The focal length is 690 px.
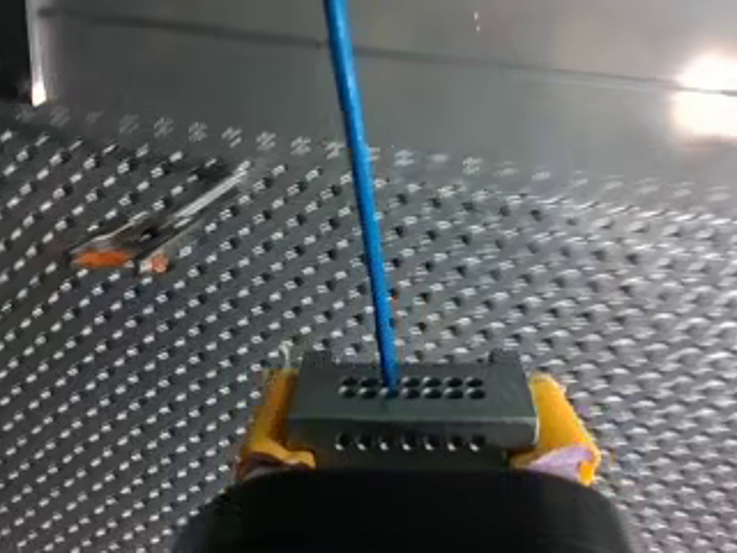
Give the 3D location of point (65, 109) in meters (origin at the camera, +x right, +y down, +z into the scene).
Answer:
(-0.173, -0.095, 0.410)

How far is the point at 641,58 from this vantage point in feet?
1.220

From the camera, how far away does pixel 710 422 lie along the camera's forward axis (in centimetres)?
43.5

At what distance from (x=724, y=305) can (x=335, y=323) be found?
238 millimetres

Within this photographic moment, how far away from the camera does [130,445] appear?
0.480 meters

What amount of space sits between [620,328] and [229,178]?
251mm

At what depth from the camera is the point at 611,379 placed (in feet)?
1.418

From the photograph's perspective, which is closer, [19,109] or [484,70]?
[484,70]

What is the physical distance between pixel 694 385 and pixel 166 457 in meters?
0.353

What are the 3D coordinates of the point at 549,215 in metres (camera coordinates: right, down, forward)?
(0.106, -0.036, 0.403)

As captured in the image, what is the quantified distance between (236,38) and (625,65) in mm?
212

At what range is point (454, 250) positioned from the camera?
415 millimetres

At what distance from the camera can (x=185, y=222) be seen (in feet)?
1.020

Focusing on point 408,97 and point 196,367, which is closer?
point 408,97

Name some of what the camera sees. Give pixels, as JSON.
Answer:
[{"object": "dark connector", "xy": [413, 404]}, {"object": "blue cable", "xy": [362, 197]}]

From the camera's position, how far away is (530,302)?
1.383 ft

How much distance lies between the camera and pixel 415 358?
0.442m

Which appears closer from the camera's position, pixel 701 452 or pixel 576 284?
pixel 576 284
